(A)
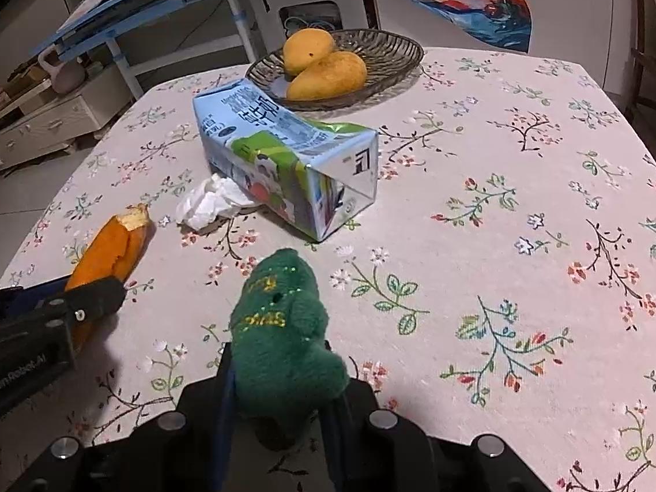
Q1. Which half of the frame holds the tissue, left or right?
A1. left

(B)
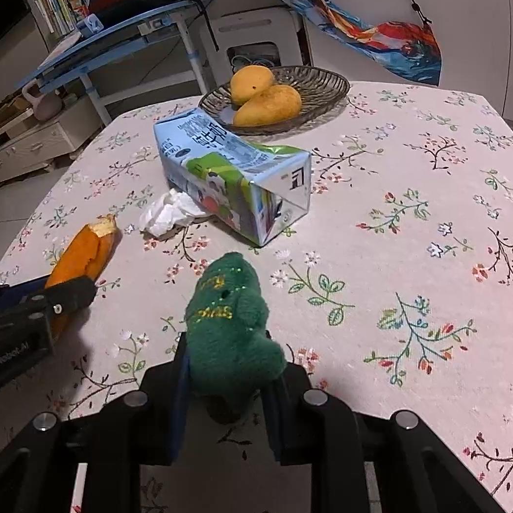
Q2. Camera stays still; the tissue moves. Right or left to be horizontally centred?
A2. right

